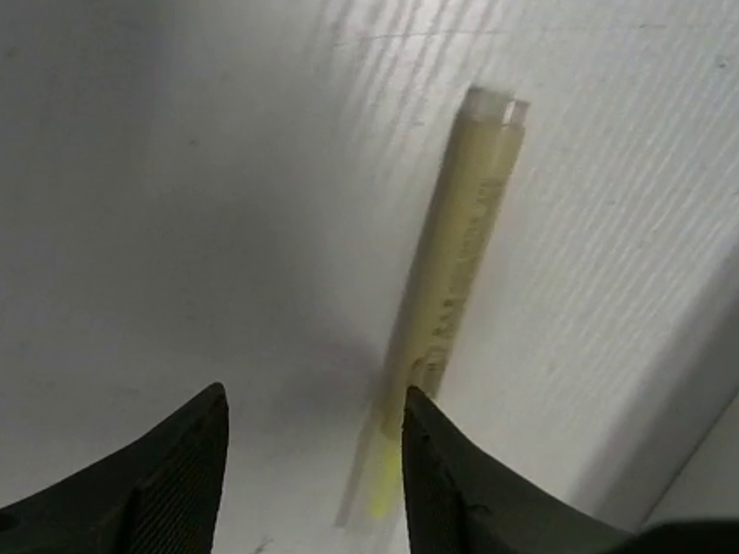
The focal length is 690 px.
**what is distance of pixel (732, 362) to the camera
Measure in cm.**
18.0 cm.

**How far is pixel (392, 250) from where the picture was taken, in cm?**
15.2 cm.

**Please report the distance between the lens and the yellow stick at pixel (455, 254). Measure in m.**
0.146 m.

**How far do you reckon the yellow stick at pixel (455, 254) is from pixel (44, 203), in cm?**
8.5 cm.

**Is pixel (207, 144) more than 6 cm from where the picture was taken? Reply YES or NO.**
YES.

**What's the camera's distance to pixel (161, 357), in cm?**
15.3 cm.

